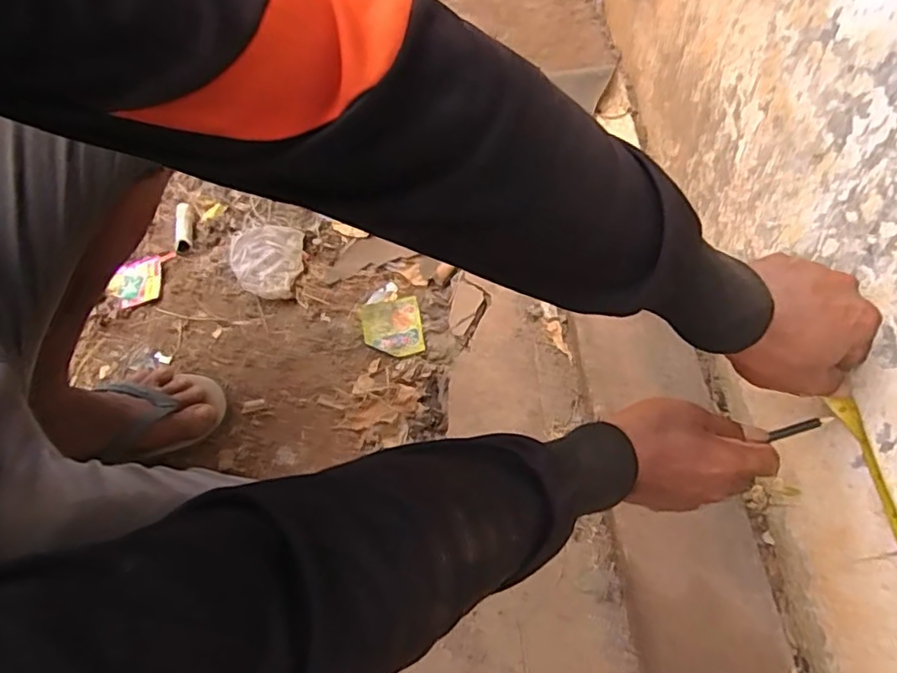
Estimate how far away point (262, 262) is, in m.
0.802
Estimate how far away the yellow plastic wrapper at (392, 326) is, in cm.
76.3
